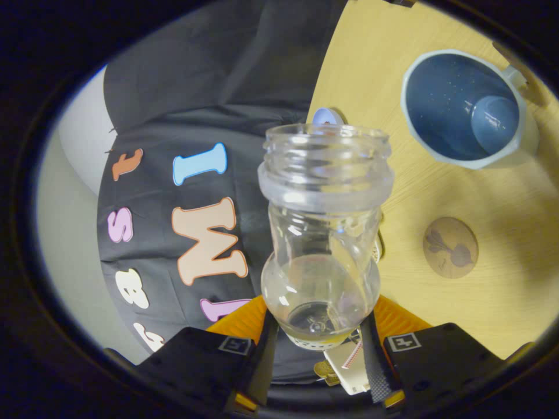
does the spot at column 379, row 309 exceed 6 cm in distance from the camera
yes
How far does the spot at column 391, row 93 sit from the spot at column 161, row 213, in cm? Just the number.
92.8
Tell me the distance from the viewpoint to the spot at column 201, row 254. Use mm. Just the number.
700
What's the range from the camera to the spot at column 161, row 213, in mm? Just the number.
758
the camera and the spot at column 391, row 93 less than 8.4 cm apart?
no
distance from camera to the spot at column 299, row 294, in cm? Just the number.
8.6
